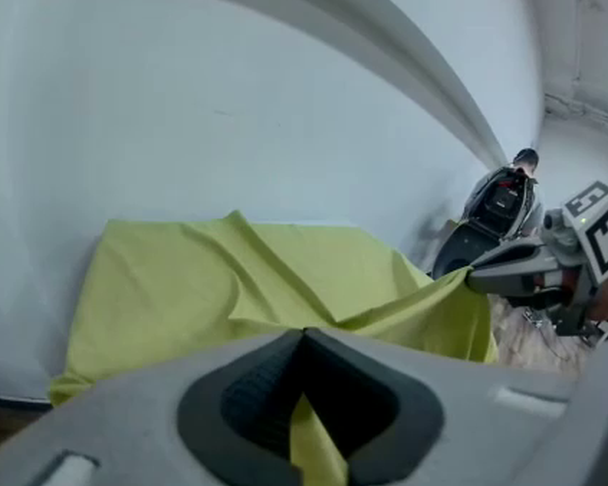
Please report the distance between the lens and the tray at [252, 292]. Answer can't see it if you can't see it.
can't see it

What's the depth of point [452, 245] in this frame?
80.6 centimeters

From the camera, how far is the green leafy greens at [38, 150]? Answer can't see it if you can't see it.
can't see it

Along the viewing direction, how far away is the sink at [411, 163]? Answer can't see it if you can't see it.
can't see it

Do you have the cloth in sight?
yes

